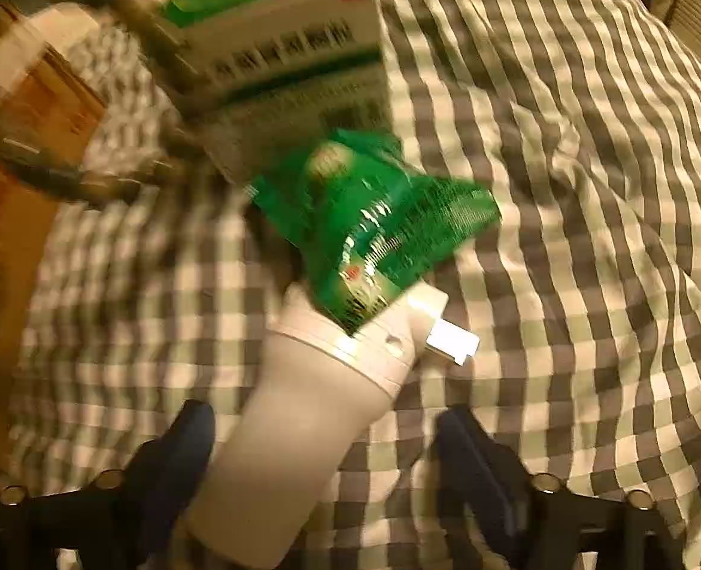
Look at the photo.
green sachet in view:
yes
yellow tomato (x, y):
not found
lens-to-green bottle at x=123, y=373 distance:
not in this picture
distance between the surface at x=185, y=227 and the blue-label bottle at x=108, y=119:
not visible
